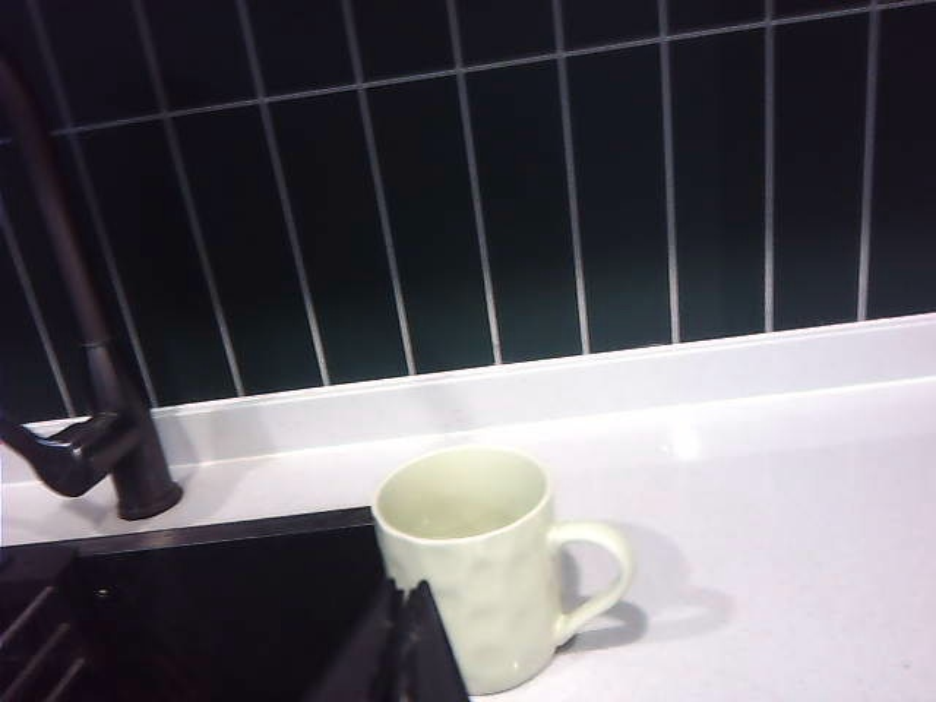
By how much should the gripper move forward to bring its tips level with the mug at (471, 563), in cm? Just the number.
13.7

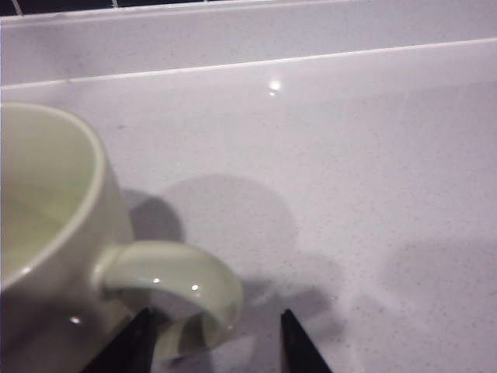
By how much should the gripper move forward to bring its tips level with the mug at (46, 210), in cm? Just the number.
5.9

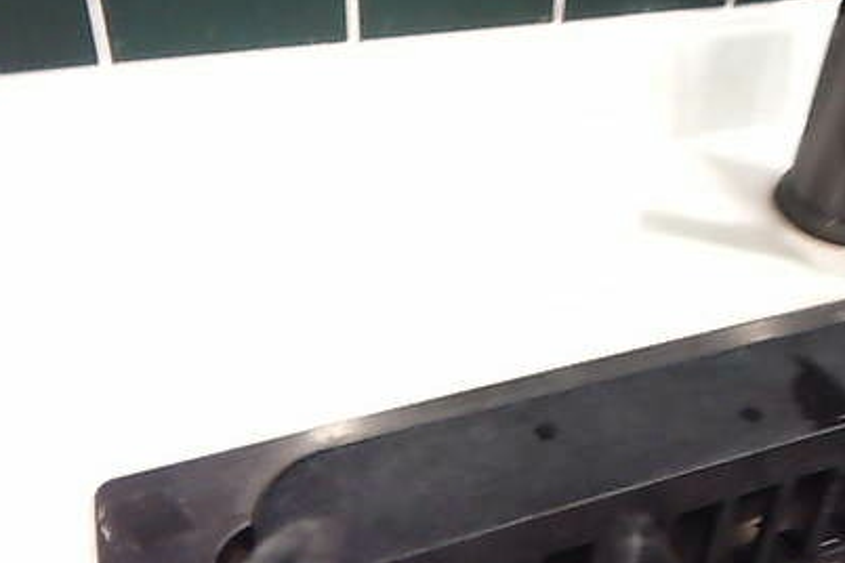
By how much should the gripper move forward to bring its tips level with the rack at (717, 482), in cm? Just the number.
12.3

